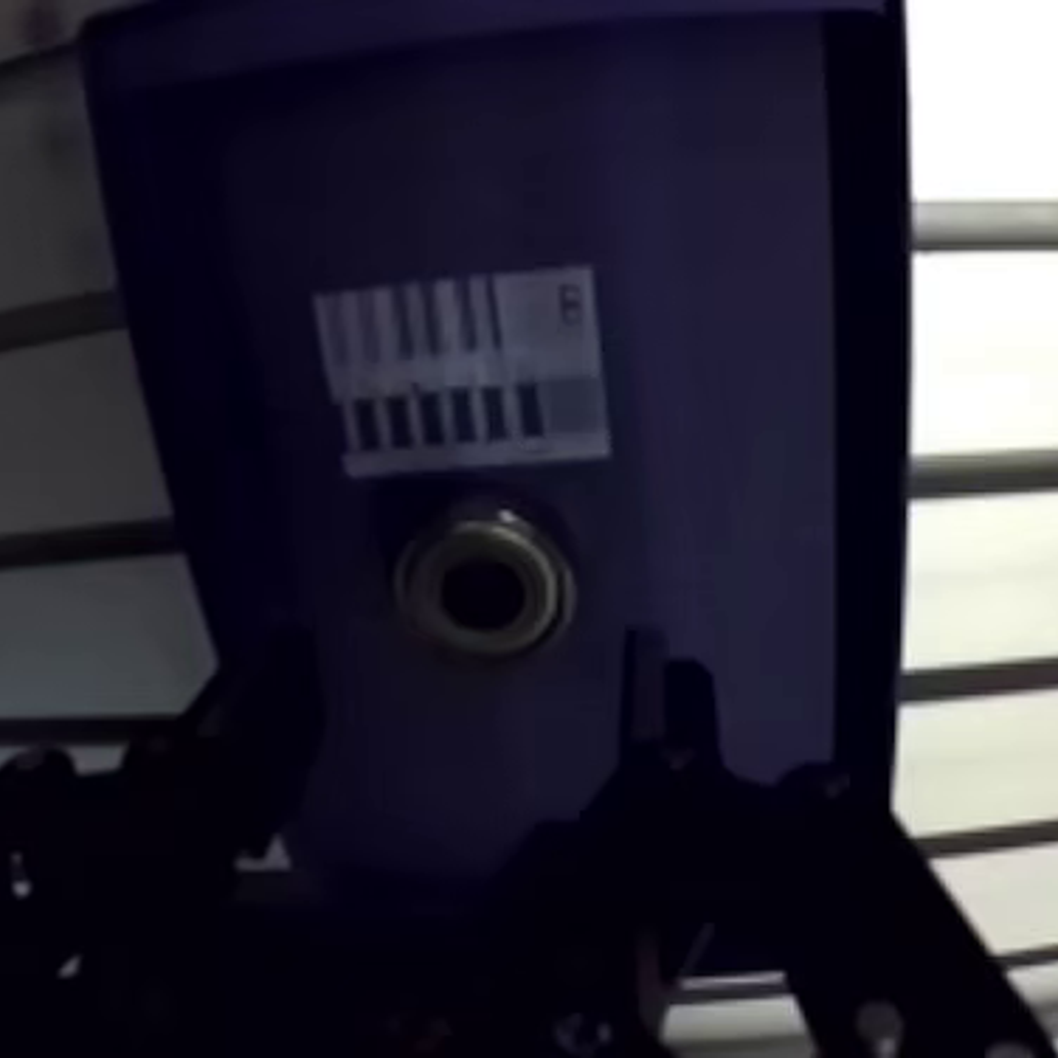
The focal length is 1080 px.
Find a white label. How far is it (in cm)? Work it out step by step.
Position in the image: (462, 358)
Endpoints: (328, 383), (600, 361)
Apparent size = sqrt((600 - 328)**2 + (383 - 361)**2) = 273 px
True size ~ 5.0 cm
Distance from the camera = focal length * true size / apparent size = 1080 * 5.0 / 273 = 19.8 cm
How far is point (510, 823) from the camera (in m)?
0.24
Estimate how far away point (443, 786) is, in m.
0.23
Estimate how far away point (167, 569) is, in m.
0.21
